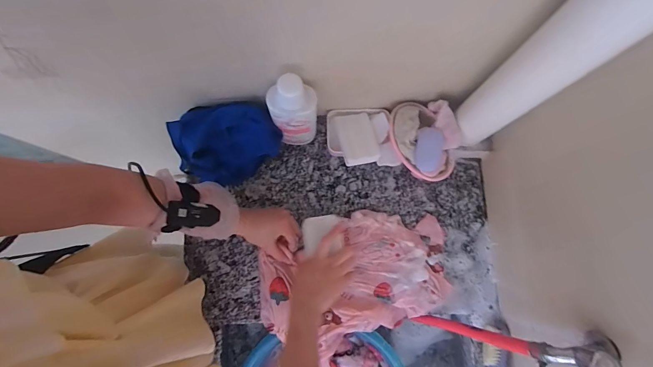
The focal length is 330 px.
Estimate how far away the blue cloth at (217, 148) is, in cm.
60.7
